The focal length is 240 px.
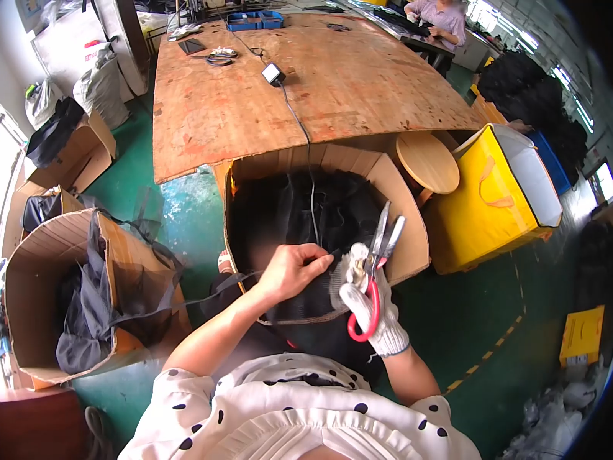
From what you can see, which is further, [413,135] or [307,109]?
[413,135]

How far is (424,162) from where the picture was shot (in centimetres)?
74.5

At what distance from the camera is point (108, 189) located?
1.075 metres

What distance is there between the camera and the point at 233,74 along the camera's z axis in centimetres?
58.0

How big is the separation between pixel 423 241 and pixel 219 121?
2.075 feet

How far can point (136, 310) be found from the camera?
404mm

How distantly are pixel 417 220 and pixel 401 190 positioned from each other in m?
0.110

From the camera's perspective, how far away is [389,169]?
0.728m

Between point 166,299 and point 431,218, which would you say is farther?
point 431,218

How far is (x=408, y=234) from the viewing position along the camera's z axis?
706mm

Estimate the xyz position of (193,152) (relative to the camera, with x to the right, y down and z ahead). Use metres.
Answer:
(-0.240, -0.170, 0.452)

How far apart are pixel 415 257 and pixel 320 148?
44.9 centimetres

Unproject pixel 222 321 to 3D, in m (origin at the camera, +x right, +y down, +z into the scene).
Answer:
(-0.116, 0.130, 0.299)

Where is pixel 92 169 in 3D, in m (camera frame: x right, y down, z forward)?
(-1.512, -0.454, 1.125)

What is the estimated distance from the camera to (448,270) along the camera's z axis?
109.4 centimetres

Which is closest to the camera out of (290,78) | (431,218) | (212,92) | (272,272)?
(272,272)

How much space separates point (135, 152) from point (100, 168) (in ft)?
0.978

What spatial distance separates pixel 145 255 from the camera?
67.3 cm

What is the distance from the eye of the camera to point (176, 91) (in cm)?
52.7

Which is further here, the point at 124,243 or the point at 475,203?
the point at 475,203

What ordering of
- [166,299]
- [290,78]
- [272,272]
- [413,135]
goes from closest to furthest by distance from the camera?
[272,272] → [166,299] → [290,78] → [413,135]

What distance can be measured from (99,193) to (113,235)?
0.963m

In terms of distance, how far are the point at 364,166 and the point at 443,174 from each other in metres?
0.306
